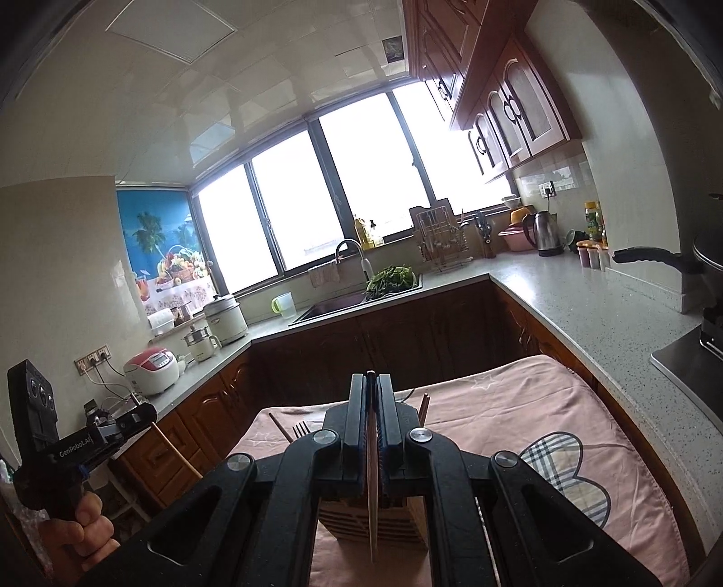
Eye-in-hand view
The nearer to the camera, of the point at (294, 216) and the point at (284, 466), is the point at (284, 466).
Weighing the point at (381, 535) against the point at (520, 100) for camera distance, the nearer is the point at (381, 535).
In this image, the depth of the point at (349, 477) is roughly 6.7 centimeters.
